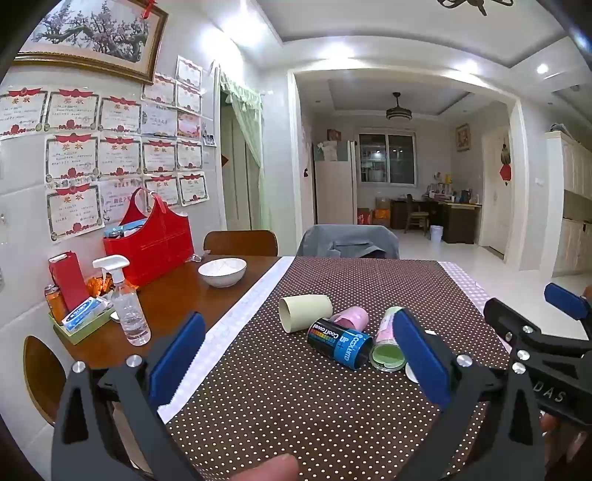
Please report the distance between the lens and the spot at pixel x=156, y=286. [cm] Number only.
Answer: 72.0
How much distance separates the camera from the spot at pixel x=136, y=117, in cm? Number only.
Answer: 76.7
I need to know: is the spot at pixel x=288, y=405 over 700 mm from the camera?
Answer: Nope.
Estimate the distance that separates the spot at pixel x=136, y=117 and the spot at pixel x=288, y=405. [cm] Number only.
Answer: 125.6
